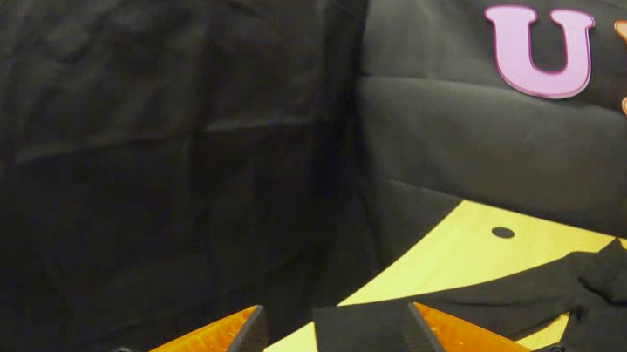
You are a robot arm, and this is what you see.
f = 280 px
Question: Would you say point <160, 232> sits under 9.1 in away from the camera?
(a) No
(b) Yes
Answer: (a)

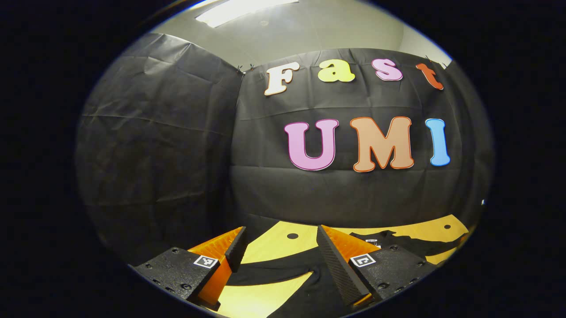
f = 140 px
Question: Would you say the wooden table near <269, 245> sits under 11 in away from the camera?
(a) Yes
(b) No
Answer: (b)

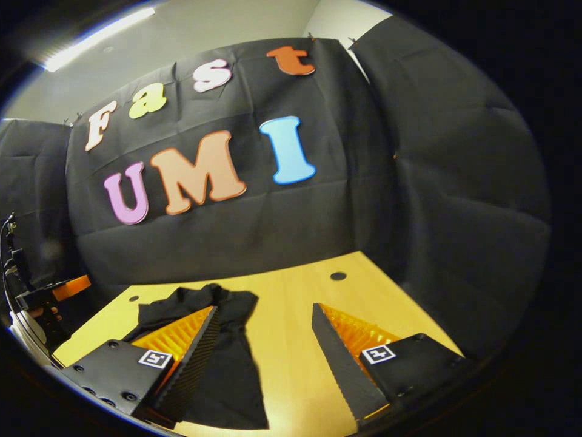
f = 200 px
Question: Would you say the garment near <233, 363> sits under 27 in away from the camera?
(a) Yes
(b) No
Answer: (a)

